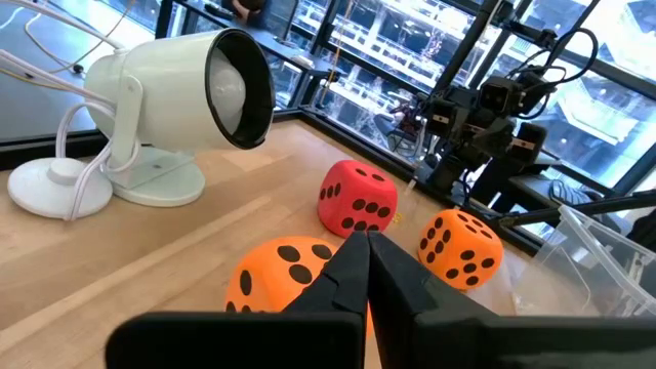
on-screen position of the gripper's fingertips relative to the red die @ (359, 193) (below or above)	below
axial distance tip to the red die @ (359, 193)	12.2 inches
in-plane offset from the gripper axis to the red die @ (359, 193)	right: 1.0 inches and down: 3.8 inches
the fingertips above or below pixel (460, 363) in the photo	above
